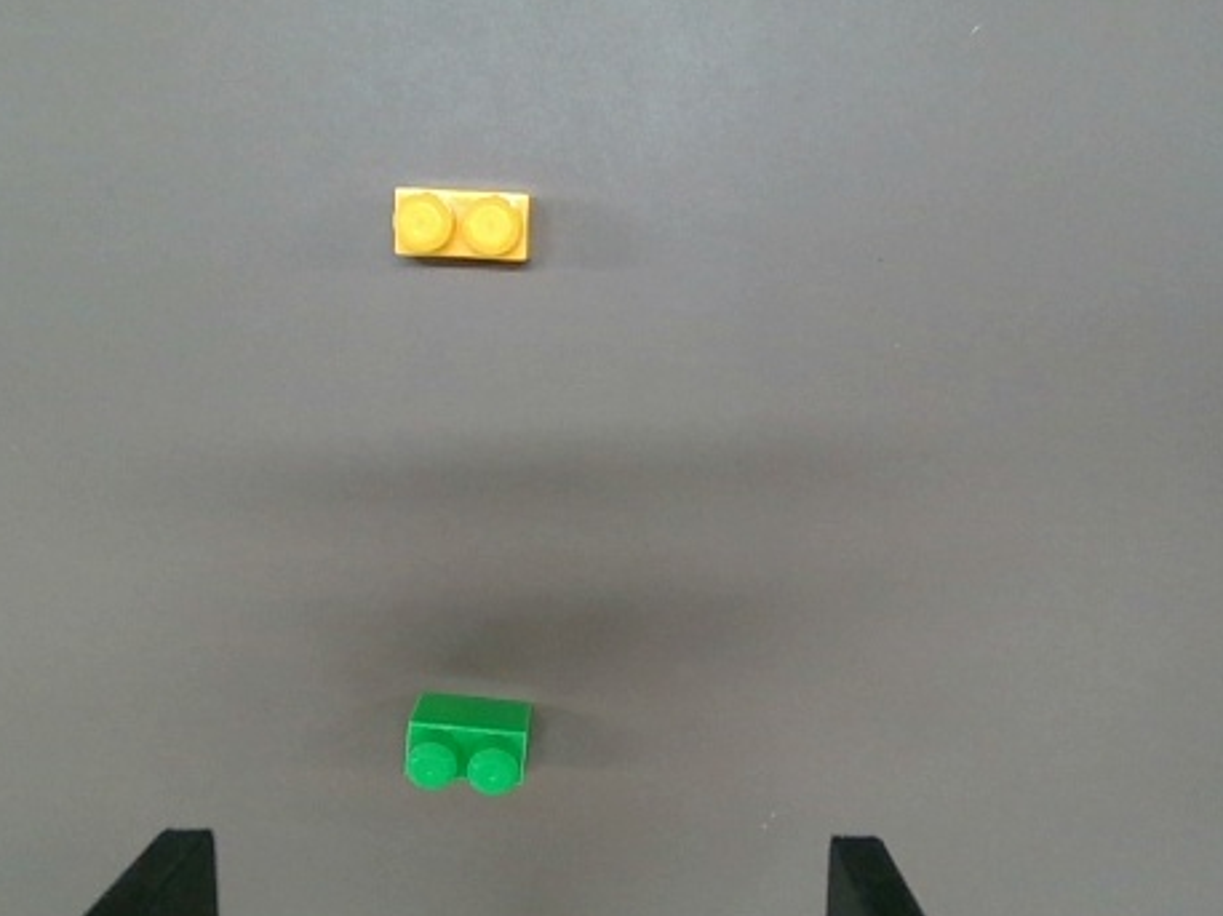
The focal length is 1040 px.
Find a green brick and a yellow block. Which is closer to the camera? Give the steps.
Green brick: at (473, 741), depth ≈ 54.0 cm
Yellow block: at (439, 220), depth ≈ 47.7 cm
Compare the depths: 47.7 < 54.0
Closer: yellow block
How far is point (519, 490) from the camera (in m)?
0.551
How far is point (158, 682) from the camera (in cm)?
57.2
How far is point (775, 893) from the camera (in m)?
0.608
